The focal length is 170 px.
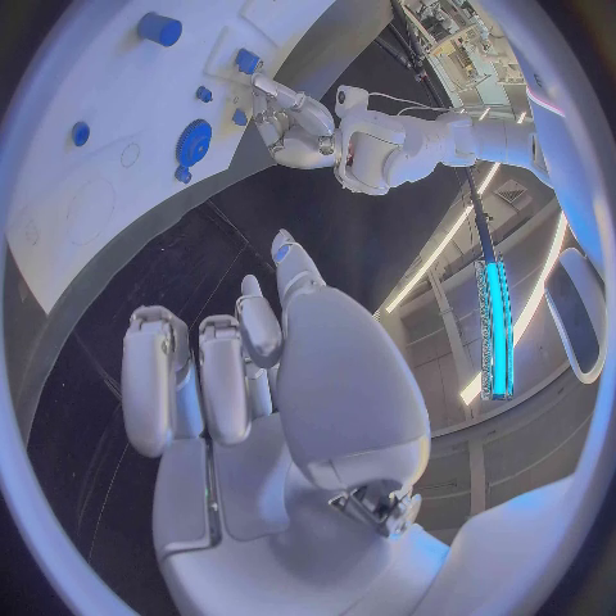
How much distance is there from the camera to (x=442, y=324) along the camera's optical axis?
7.093 ft

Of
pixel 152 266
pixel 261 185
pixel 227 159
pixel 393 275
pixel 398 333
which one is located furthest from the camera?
pixel 398 333

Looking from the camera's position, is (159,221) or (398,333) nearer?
(159,221)

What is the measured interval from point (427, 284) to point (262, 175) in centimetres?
297.3

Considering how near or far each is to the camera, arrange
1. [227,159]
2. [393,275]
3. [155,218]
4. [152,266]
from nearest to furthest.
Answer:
[155,218] < [227,159] < [152,266] < [393,275]

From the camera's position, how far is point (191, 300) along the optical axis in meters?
0.686

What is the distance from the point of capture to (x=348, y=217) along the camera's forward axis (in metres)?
0.990

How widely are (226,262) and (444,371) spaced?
292.2cm

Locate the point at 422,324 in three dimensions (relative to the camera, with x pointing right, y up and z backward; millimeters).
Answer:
(1987, -219, -2442)

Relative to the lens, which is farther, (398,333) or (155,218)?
(398,333)

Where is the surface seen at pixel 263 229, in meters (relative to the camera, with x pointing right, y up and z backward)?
(-0.227, 0.373, -0.977)

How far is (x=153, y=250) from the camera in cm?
56.9

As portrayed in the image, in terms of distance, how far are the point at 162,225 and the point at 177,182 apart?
76 millimetres

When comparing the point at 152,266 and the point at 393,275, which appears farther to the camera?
the point at 393,275

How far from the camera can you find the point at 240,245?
3.001ft

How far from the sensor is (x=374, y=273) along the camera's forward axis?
1193 millimetres

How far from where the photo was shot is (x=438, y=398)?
6.217 feet

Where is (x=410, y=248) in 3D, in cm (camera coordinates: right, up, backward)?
(79.6, 34.9, -110.6)

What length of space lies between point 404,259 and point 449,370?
189.4 centimetres

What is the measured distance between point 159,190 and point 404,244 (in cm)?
133.4

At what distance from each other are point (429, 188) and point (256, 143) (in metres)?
1.167

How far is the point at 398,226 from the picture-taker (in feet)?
3.371

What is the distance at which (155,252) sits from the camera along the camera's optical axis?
0.579 m
